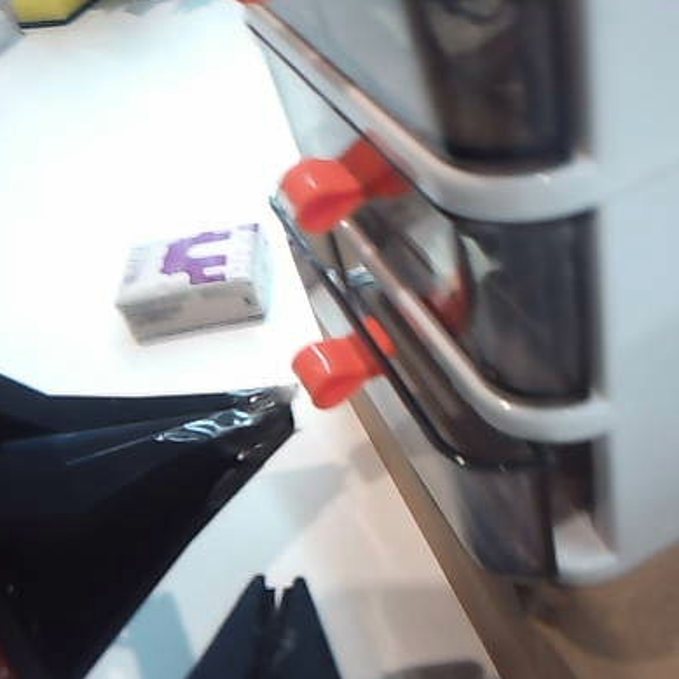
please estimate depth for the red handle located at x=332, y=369 Roughly 0.203 m from the viewpoint.
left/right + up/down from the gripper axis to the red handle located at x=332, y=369 Move 0.001 m to the right and 0.039 m down.
